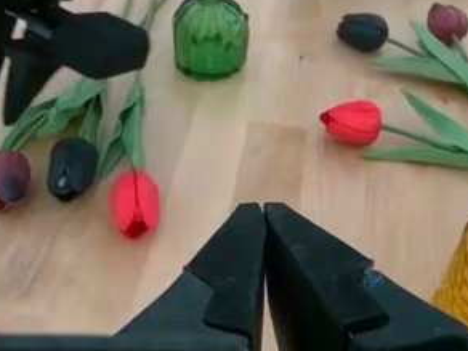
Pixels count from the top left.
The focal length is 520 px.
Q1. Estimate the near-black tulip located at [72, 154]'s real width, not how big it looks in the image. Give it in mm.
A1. 32 millimetres wide.

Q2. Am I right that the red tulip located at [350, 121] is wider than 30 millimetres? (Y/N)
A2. Y

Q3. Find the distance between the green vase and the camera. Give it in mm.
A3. Roughly 438 millimetres from the viewpoint.

